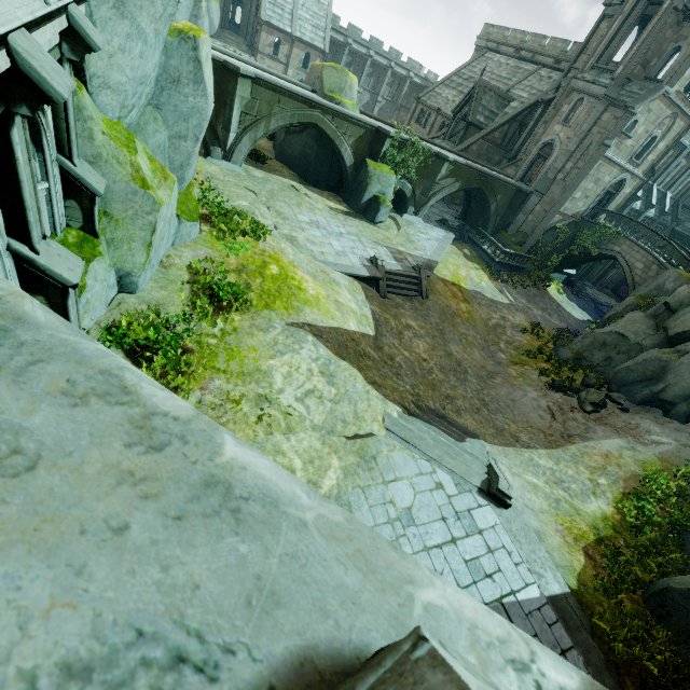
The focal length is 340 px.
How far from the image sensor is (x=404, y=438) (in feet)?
33.7

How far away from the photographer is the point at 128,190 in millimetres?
8062

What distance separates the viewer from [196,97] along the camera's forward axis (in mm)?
9805

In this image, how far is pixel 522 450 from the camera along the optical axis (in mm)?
13430

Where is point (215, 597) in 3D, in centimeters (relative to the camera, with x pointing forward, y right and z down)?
(57, -22, 42)

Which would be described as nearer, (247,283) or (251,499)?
(251,499)

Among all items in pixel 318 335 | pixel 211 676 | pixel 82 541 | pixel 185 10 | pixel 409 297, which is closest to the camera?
pixel 211 676

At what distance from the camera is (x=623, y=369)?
16.8m

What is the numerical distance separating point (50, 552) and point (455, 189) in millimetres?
30515

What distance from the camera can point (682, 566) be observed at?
10484 millimetres

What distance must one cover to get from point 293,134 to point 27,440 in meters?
27.2

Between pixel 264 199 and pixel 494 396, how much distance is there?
15831 millimetres

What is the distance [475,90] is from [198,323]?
116 feet

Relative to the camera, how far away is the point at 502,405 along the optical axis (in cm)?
1574

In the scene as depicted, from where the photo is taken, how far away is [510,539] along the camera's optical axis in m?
9.16

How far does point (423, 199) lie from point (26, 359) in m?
28.7

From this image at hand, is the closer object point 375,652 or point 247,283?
point 375,652

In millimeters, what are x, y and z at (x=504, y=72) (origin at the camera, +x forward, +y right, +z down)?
(36531, 16839, -28825)

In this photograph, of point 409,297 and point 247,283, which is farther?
point 409,297

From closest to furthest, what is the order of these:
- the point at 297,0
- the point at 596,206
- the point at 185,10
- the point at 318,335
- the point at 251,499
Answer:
the point at 251,499
the point at 318,335
the point at 596,206
the point at 185,10
the point at 297,0

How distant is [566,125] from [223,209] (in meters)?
29.8

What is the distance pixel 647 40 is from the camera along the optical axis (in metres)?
23.7

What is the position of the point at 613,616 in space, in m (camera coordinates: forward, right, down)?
(8.58, 6.69, 6.74)
